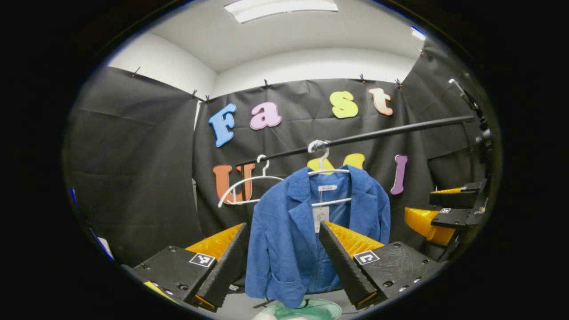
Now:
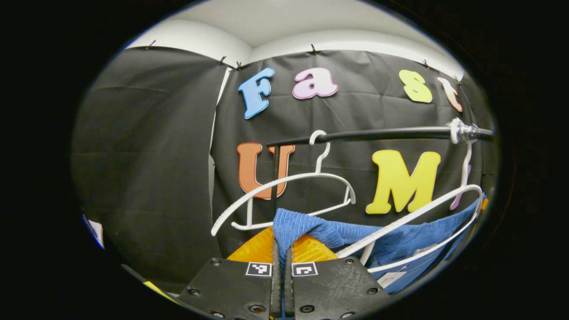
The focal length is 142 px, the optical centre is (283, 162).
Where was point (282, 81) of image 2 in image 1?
[242, 115]
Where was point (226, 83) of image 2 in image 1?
[198, 114]
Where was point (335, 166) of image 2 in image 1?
[283, 174]
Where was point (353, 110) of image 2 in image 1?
[292, 134]
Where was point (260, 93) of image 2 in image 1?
[226, 126]
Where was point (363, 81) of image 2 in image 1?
[301, 109]
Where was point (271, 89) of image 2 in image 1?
[234, 122]
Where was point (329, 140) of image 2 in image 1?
[267, 159]
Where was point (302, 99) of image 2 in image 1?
[257, 130]
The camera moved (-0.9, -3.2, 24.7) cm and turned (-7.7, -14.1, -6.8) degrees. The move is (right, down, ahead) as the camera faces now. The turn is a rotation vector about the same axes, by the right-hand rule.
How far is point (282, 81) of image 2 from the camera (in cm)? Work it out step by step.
In image 1: (242, 115)
Lens distortion: too large to triangulate
Depth by eye ≈ 59.2 cm
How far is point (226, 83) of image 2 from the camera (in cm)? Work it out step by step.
In image 1: (198, 114)
Lens distortion: too large to triangulate
Depth by eye ≈ 68.9 cm
